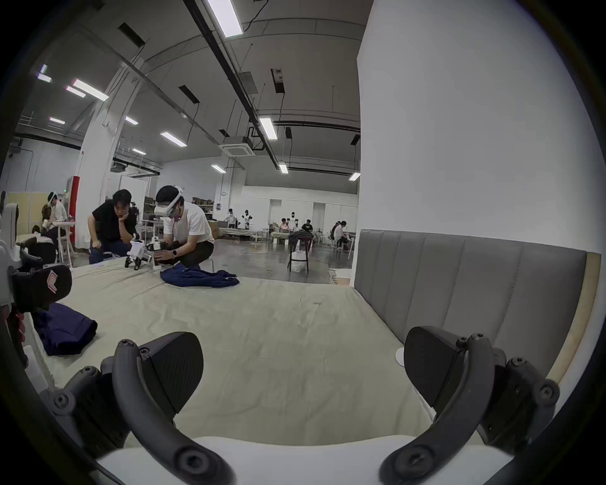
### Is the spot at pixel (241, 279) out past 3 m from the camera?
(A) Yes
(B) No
(B)

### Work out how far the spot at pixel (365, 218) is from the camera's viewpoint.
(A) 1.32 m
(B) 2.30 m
(A)

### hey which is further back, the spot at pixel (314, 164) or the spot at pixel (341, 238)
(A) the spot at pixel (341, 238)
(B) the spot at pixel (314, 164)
(B)

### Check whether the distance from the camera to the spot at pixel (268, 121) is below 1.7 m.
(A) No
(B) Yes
(A)

